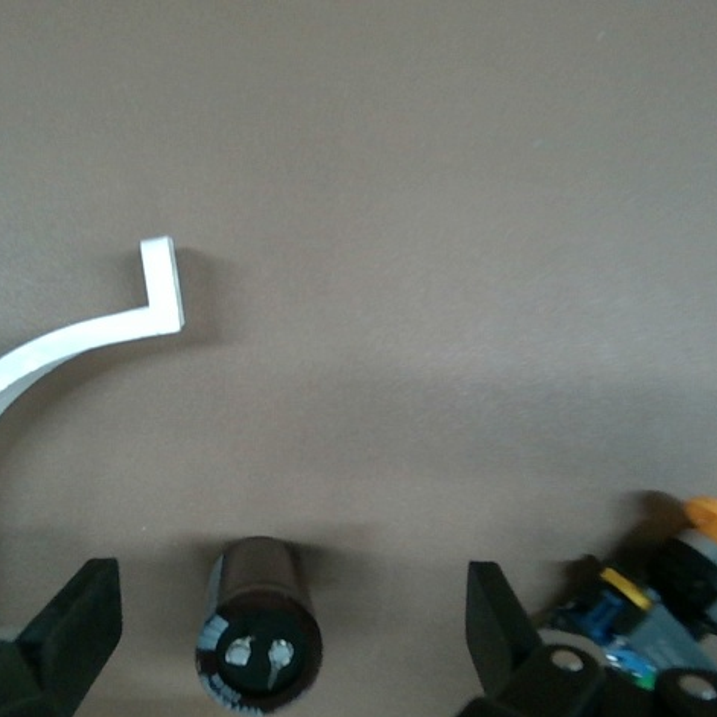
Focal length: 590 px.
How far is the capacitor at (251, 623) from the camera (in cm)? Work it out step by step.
Real span ~ 2.7 cm
Endpoints: (207, 614), (322, 638)
Apparent span = sqrt((322 - 207)**2 + (638 - 614)**2) = 117 px
Depth = focal length * real span / apparent span = 590 * 2.7 / 117 = 13.6 cm
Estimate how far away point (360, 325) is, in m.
0.181
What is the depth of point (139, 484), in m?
0.174
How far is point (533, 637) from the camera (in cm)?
11.6
